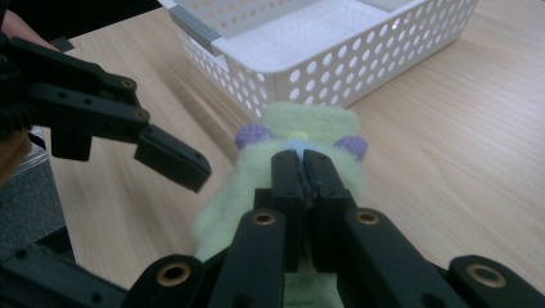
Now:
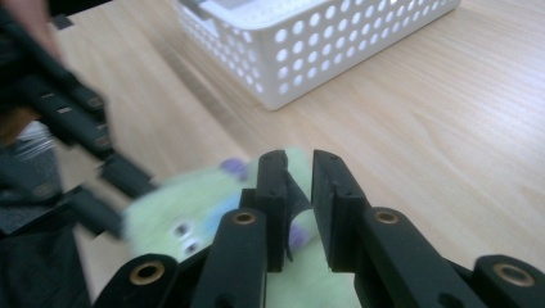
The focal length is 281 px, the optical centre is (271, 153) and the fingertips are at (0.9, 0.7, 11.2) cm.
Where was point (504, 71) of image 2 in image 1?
[508, 106]
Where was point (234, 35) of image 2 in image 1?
[246, 73]
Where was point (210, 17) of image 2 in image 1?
[221, 54]
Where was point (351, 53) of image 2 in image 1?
[359, 87]
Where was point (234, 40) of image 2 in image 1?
[245, 76]
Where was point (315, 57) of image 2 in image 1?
[325, 93]
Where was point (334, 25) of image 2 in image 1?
[345, 62]
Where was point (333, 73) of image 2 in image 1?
[341, 106]
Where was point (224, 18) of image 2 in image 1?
[237, 59]
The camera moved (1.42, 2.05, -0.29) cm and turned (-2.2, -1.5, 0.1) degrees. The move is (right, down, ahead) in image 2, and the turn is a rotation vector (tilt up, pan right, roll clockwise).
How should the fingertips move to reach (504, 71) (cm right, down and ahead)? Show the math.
Match in image 1: (508, 106)
Lens distortion: small
With the camera's turn undone = (508, 106) rotated by (2.2, 1.5, -0.1) degrees = (523, 93)
Parallax in y = 93 - 71 = 22 px
Pixels from centre = 93 - 153 = -60 px
Depth = (focal length * move down - pixels from centre * move ahead) / parallax = (281 * 2.05 - (-60) * (-0.29)) / 22 = (576.05 - 17.4) / 22 = 558.65 / 22 = 25.4 cm
Right of the camera: about 21.3 cm
Down from the camera: about -7.6 cm
From the fingertips = (right, down, depth) - fingertips = (21.3, -7.6, 25.4) - (0.9, 0.7, 11.2) = (20.4, -8.3, 14.2) cm
Between the fingers? no
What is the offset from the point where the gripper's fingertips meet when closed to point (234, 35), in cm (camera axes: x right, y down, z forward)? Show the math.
Match in image 1: (246, 73)
Lens distortion: small
With the camera's turn undone = (246, 73) rotated by (2.2, 1.5, -0.1) degrees = (253, 61)
Parallax in y = 61 - 35 = 26 px
Pixels from centre = 61 - 153 = -92 px
Depth = (focal length * move down - pixels from centre * move ahead) / parallax = (281 * 2.05 - (-92) * (-0.29)) / 26 = (576.05 - 26.68) / 26 = 549.37 / 26 = 21.1 cm
Right of the camera = (x - centre x) * depth / focal length = (234 - 271) * 21.1 / 281 = -2.8 cm
Down from the camera = (y - centre y) * depth / focal length = (35 - 153) * 21.1 / 281 = -8.9 cm
From the fingertips = (right, down, depth) - fingertips = (-2.8, -8.9, 21.1) - (0.9, 0.7, 11.2) = (-3.7, -9.6, 9.9) cm
Between the fingers? no
